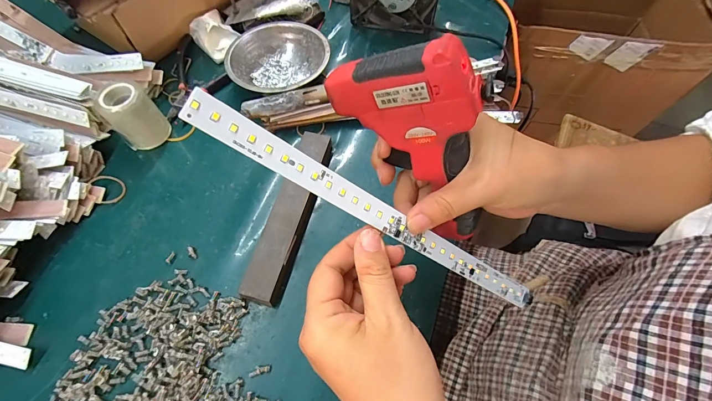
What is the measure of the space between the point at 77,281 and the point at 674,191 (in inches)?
21.19

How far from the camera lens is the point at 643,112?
3.077 ft

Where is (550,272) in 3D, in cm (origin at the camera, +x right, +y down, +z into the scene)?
(23.0, 8.5, 39.5)

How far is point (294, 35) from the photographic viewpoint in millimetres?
450

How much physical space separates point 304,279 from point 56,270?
0.804 feet

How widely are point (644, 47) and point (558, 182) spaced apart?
2.736 feet

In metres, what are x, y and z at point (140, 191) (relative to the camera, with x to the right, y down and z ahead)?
(-0.239, -0.010, 0.369)

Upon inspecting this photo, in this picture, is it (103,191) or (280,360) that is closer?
(280,360)

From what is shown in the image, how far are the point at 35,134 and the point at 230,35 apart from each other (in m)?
0.257

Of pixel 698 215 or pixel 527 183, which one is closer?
pixel 527 183

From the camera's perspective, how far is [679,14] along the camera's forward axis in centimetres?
101.4

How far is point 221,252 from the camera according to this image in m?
0.337

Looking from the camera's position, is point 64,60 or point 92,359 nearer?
point 92,359

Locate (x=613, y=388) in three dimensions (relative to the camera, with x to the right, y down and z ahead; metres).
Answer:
(0.152, 0.111, 0.197)

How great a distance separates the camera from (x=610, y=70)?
82.6 centimetres

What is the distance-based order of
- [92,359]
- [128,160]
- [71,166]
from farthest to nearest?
[128,160] > [71,166] > [92,359]

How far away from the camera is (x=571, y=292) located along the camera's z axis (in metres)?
0.335

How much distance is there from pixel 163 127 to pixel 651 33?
1.425 meters

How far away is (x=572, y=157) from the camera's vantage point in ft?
0.739

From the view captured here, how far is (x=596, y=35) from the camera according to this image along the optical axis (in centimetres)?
76.0

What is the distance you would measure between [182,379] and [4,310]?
18.6 centimetres

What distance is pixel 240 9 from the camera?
48.5 centimetres

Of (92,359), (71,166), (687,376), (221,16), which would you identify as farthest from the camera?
(221,16)
